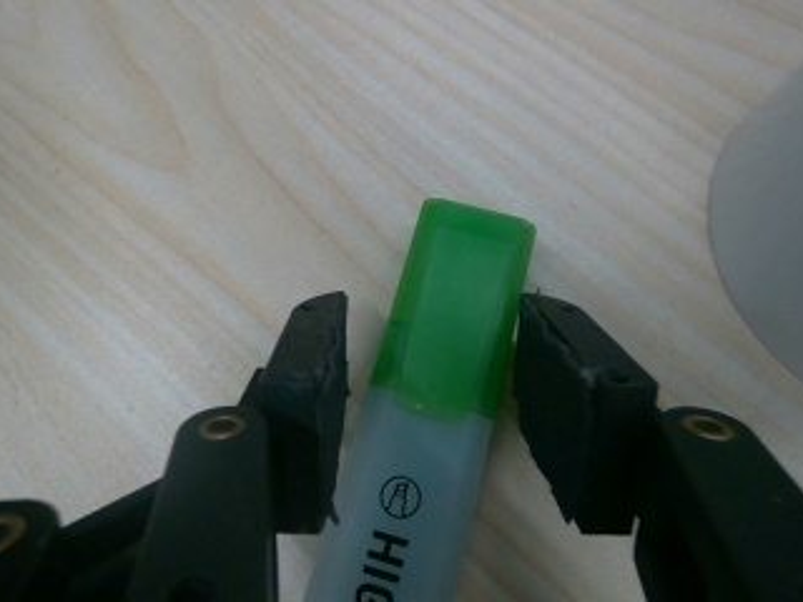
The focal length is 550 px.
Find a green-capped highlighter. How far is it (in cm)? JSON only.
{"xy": [392, 548], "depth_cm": 9.3}
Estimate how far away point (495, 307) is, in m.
0.092
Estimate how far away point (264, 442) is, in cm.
6.4
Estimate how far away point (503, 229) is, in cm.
10.2
